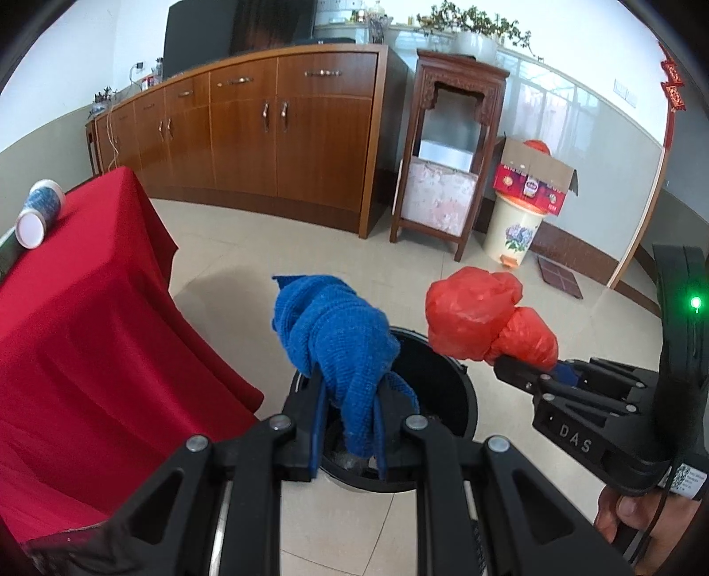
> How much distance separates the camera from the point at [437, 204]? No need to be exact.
936 mm
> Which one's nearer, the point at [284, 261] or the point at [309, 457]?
The point at [309, 457]
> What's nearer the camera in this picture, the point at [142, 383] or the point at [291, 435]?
The point at [291, 435]
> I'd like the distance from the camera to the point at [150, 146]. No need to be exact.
1109 mm
